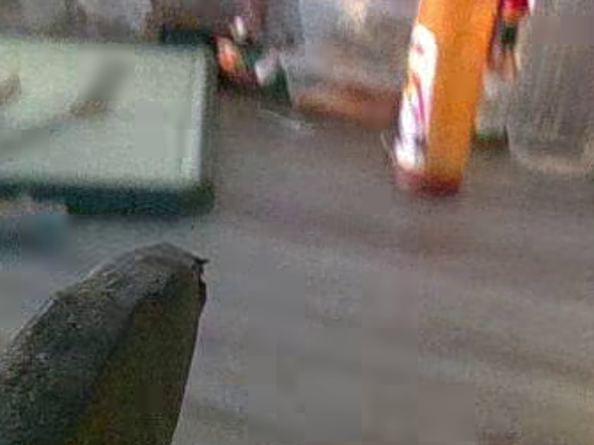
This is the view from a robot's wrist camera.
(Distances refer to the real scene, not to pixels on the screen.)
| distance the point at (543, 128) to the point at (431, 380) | 13.0in |
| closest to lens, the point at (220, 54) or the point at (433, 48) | the point at (433, 48) |
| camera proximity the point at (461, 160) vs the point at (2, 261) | the point at (2, 261) |
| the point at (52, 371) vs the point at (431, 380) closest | the point at (52, 371) |
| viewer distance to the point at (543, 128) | 22.4in |
